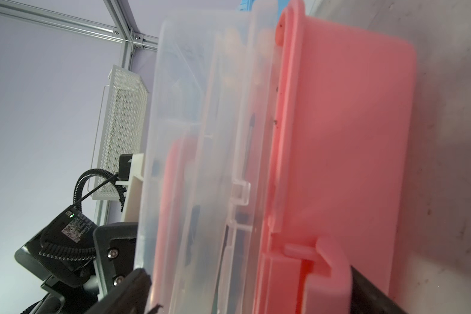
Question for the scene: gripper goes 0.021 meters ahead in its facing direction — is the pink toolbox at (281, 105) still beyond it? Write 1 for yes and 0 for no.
1
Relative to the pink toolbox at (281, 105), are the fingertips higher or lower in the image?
lower
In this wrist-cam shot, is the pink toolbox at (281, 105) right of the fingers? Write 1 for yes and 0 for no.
1
